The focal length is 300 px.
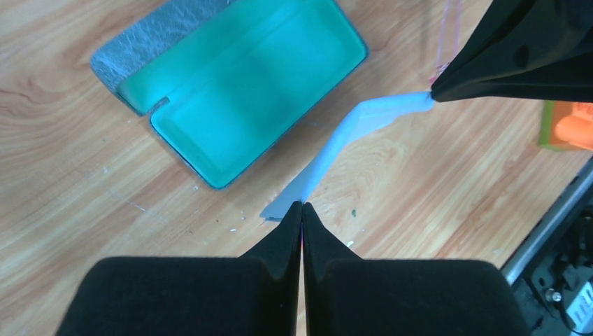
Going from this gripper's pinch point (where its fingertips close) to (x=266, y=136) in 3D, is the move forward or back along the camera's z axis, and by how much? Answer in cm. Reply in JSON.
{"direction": "forward", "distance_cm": 7.3}

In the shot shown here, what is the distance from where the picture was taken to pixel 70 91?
187 mm

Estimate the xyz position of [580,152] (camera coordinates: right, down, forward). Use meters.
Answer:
(0.321, -0.021, 0.344)

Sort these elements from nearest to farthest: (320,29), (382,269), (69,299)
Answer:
(382,269) < (69,299) < (320,29)

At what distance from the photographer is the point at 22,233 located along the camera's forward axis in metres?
0.180

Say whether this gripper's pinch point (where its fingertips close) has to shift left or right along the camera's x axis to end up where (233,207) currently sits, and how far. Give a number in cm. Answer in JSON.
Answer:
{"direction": "left", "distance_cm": 4.9}

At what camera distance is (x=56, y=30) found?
0.184 metres

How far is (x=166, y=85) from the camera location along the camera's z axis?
0.173 metres

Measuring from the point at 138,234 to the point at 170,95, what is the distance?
94 millimetres

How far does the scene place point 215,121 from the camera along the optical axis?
21.2 centimetres

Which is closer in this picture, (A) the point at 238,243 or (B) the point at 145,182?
(B) the point at 145,182

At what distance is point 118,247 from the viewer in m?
0.197

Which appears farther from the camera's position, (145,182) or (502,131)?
(502,131)

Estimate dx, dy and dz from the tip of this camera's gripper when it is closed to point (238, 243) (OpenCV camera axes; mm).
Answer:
(-46, 34, 72)

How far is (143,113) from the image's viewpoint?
0.597ft

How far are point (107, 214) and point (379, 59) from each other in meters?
0.238

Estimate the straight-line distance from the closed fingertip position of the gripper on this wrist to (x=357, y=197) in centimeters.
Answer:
11.4

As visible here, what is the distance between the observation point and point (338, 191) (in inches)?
9.72

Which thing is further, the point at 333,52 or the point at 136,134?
the point at 333,52

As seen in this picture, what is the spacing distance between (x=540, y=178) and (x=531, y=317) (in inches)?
5.85

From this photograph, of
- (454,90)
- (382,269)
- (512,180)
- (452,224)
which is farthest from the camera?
(512,180)

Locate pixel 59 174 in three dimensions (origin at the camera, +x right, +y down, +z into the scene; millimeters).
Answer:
(-151, 2, 186)

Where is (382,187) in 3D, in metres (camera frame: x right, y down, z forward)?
(0.070, 0.014, 0.260)

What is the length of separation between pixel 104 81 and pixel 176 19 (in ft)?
0.132

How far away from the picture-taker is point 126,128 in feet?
0.648

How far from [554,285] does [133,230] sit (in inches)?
16.24

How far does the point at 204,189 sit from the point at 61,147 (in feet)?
0.296
